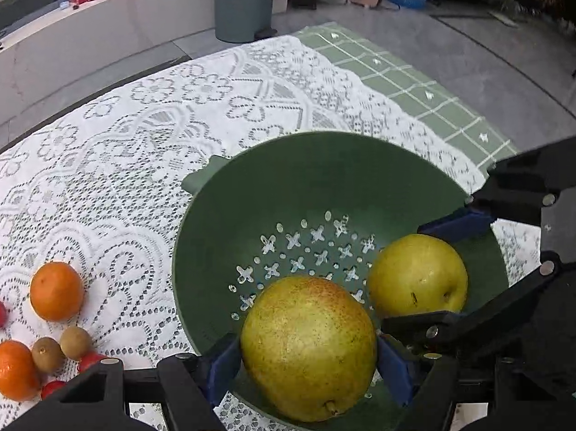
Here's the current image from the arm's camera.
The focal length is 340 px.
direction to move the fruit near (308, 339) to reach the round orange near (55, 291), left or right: left
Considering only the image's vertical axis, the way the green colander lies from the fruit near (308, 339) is up.
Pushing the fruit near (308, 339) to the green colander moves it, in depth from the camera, farther
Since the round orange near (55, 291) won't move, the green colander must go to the left in the image to meet it.
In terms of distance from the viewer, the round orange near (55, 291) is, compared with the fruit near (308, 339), farther.
